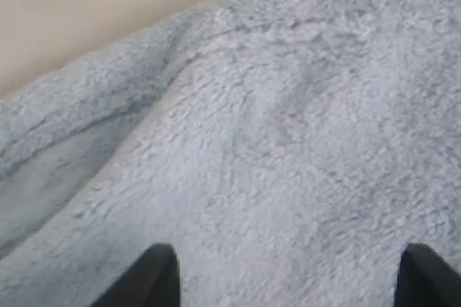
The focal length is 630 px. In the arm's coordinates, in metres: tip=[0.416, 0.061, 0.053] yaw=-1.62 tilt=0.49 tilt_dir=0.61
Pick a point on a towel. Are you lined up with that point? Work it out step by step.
Towel: pixel (303, 125)
Where the gripper would land: (351, 244)
Error right in the picture ≈ -0.014 m
Error up in the picture ≈ 0.032 m
Picture right, in the arm's axes = (cos(yaw), sin(yaw)) = (cos(-1.62), sin(-1.62)) = (-0.049, -0.999)
Picture up, in the arm's axes = (-sin(yaw), cos(yaw)) = (0.999, -0.049)
Move = error right · picture right + error up · picture up = -0.014 · (-0.049, -0.999) + 0.032 · (0.999, -0.049) = (0.033, 0.012) m
Target = tip + move = (0.416, 0.061) + (0.033, 0.012) = (0.449, 0.073) m
Distance to move = √(0.033² + 0.012²) = 0.035 m
Lined up (within 0.02 m)? 0.035 ≥ 0.02, so no
